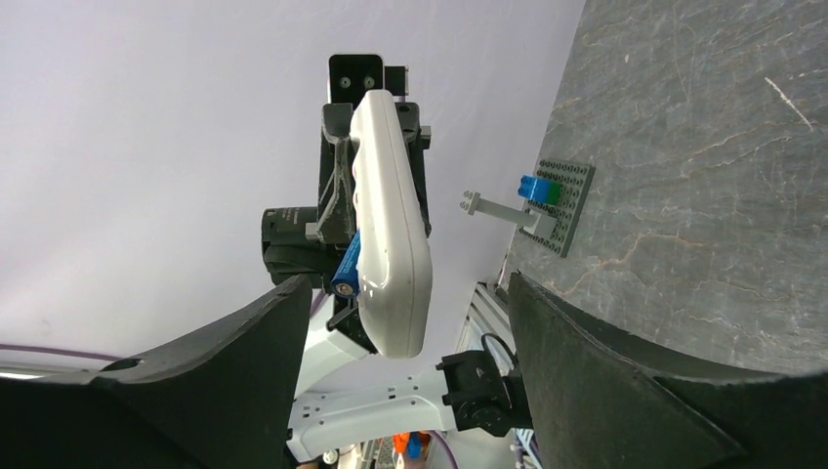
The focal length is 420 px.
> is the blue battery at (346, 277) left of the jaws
Yes.
